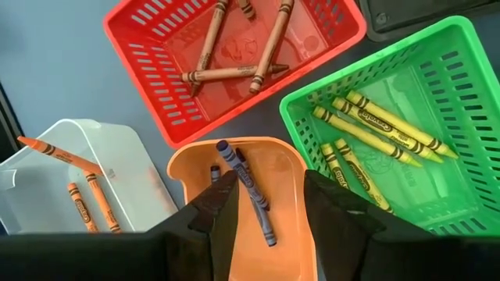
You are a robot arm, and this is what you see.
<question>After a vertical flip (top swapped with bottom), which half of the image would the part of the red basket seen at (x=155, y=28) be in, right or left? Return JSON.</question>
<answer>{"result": "left"}</answer>
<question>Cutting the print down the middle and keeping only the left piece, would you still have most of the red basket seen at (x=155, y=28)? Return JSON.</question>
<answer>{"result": "yes"}</answer>
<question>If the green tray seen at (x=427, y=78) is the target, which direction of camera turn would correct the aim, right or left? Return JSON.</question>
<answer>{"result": "right"}</answer>
